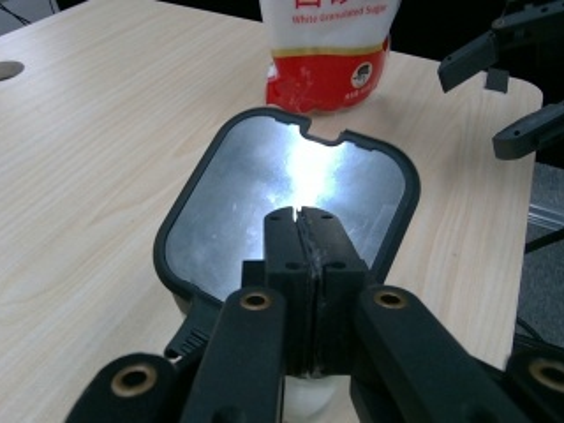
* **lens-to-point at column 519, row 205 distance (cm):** 28.2
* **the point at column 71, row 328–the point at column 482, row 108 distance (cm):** 38.5
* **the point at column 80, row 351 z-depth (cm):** 19.8
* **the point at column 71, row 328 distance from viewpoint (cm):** 20.6
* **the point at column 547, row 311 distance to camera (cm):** 82.6
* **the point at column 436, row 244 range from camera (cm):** 25.5
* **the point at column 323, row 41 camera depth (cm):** 28.8
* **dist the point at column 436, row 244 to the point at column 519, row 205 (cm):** 8.0
